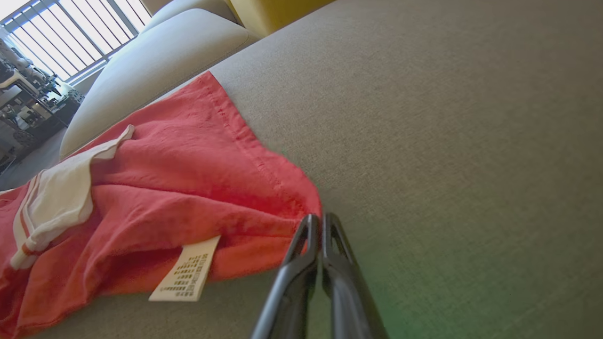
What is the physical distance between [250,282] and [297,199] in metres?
0.052

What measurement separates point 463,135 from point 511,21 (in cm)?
13.3

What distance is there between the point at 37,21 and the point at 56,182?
4347 millimetres

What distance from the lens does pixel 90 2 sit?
10.472ft

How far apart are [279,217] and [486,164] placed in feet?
0.375

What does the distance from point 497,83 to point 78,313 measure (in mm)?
307

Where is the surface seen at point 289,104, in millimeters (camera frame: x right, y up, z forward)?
(-10, 54, 230)

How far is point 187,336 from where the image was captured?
0.436 ft

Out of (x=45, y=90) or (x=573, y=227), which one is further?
(x=45, y=90)

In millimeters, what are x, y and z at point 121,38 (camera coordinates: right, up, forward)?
(-2207, 1605, 3462)

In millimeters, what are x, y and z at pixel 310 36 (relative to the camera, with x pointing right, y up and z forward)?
(11, 156, 328)

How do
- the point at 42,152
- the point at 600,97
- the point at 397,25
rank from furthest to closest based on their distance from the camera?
the point at 42,152
the point at 397,25
the point at 600,97

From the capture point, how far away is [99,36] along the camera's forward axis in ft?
11.109

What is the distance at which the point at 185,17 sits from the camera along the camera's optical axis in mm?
1249

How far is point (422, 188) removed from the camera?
0.140 metres

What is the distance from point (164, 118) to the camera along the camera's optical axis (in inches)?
10.55

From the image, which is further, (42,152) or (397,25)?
(42,152)

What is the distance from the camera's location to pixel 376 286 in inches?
4.68

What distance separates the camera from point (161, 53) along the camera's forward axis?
842 mm

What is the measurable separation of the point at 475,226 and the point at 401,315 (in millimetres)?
56

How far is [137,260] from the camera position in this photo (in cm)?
15.0

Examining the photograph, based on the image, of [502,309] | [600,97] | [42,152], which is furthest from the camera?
[42,152]

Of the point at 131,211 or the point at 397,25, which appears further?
the point at 397,25
